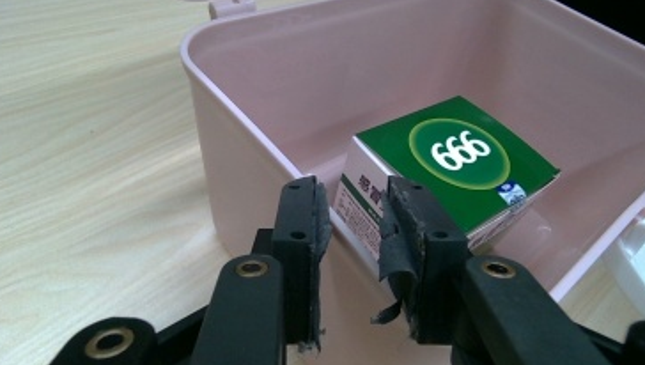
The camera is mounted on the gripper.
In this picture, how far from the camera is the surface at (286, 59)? 19.9 centimeters
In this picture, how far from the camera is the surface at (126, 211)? 24.2 centimeters
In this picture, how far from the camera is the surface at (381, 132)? 20.4 centimeters
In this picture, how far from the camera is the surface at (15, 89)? 30.1 centimeters
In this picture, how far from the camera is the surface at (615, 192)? 23.1 centimeters
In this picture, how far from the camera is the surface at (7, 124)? 27.6 centimeters
